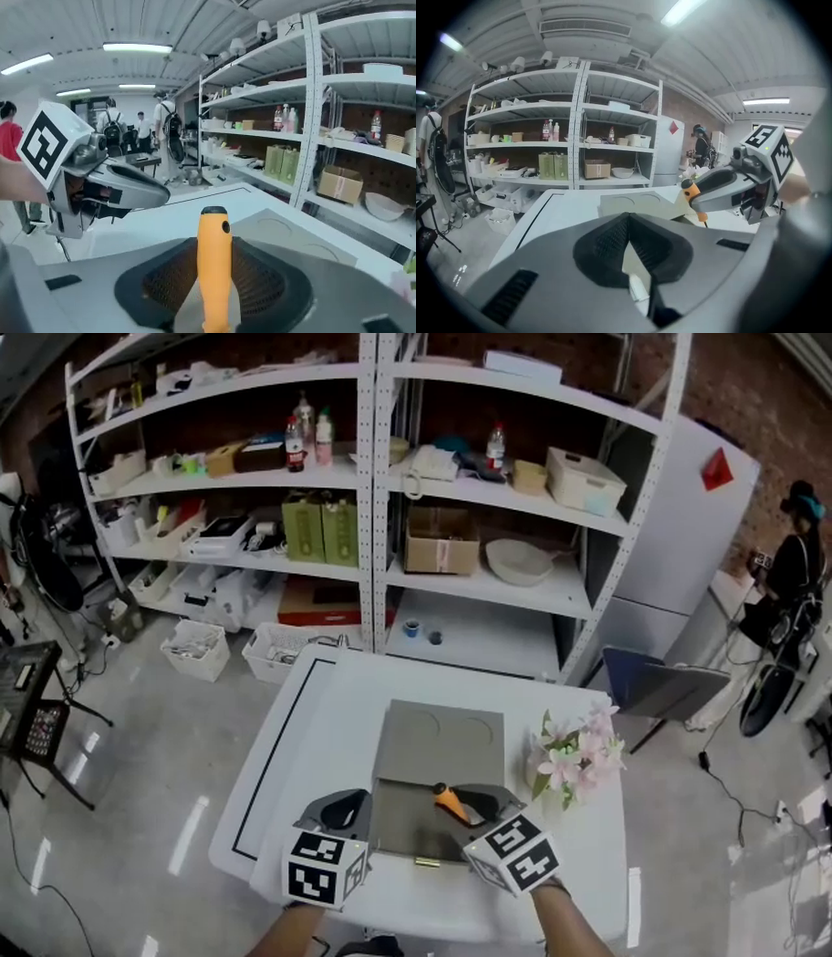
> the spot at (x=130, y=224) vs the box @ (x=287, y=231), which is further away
spot at (x=130, y=224)
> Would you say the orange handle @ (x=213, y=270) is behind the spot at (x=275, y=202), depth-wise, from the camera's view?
no
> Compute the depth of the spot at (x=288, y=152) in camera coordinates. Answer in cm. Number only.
102.5
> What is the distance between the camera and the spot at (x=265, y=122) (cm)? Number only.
127.3
